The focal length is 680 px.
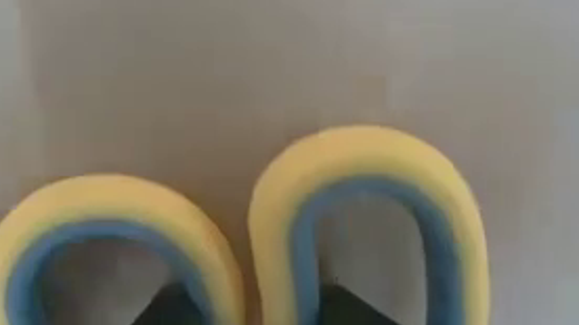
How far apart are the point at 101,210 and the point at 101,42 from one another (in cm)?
2.3

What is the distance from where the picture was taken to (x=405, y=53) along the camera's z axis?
0.100 metres

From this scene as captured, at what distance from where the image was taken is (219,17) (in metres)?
0.094

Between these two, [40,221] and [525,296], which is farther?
[525,296]

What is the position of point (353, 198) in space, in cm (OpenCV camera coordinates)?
(0.9, 0.5, 10.4)

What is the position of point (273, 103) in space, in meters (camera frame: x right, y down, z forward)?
(-0.003, -0.008, 0.099)

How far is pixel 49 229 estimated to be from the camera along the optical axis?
0.094 meters

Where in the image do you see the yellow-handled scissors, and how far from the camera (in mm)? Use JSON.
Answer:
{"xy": [353, 240], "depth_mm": 107}

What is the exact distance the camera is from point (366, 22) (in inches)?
3.85

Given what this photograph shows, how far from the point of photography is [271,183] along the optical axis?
3.85 inches

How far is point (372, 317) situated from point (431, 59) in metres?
0.037

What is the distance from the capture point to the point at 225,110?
9.8cm

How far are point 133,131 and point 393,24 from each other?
0.129 ft

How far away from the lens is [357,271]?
109 mm

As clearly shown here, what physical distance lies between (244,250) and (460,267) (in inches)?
1.27

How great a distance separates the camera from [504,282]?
11.4 cm
